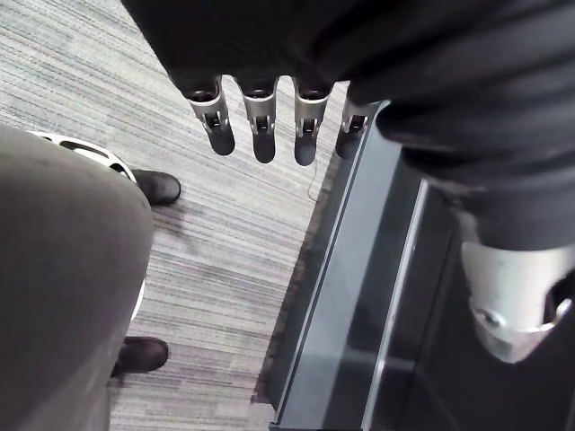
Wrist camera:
Checking: how far is the surface at (x=377, y=166) from my camera right now, in metres? A rough figure will do.
Answer: That's 0.60 m.
Checking: how far is the surface at (x=116, y=252) from my camera right now, in metres? A rough figure will do.
Answer: That's 0.14 m.
Checking: how far is the surface at (x=280, y=338) from my camera right now, in metres? A rough figure will do.
Answer: That's 0.65 m.
Checking: how far is the surface at (x=256, y=26) from my camera right now, in metres? A rough figure will do.
Answer: That's 0.06 m.
Checking: how far is the surface at (x=320, y=61) from my camera right now, in metres? A rough figure will do.
Answer: That's 0.07 m.
